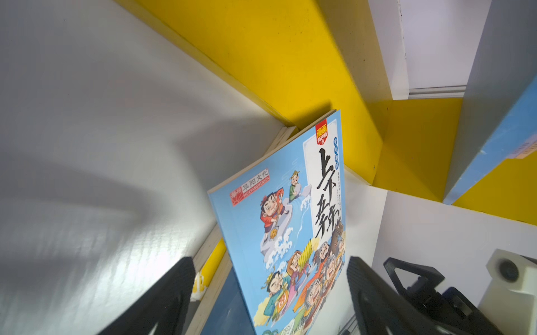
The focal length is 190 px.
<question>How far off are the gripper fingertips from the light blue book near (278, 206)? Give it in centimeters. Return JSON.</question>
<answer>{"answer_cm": 5.7}</answer>
